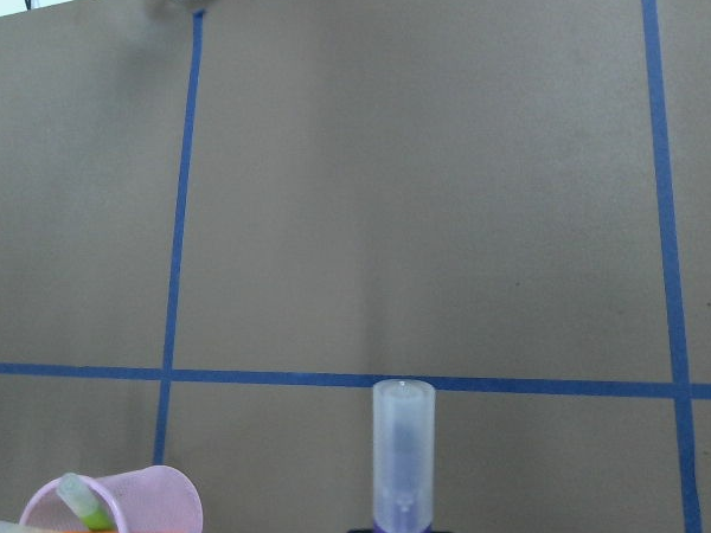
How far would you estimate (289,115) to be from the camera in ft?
1.614

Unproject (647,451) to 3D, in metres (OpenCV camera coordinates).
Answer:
(0.192, 0.122, 0.358)

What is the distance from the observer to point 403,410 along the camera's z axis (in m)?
0.149

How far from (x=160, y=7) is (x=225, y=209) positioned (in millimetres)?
242

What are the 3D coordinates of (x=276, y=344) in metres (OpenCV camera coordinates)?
(-0.065, 0.064, 0.449)

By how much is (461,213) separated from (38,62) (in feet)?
1.639

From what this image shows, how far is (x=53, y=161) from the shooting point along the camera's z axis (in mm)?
562

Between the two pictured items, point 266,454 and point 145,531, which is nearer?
point 145,531

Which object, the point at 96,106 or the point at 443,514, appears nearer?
the point at 443,514

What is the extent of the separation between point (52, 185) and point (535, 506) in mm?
529

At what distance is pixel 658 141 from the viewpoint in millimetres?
397

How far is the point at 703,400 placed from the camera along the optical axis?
0.355 m

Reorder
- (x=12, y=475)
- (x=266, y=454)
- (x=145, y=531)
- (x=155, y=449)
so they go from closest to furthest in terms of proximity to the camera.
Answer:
(x=145, y=531) < (x=266, y=454) < (x=155, y=449) < (x=12, y=475)

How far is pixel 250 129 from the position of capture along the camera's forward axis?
50.1cm

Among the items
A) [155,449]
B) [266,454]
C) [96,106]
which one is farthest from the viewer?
[96,106]

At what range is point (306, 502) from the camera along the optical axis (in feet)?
1.359

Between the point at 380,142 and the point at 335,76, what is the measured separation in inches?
3.15

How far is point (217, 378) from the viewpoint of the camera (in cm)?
45.7

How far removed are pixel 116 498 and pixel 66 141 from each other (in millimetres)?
373

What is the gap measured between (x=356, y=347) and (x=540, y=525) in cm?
17.7

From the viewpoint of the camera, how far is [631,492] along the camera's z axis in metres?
0.356

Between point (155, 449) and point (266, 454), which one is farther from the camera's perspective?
point (155, 449)

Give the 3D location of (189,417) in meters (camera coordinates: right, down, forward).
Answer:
(-0.139, 0.126, 0.457)
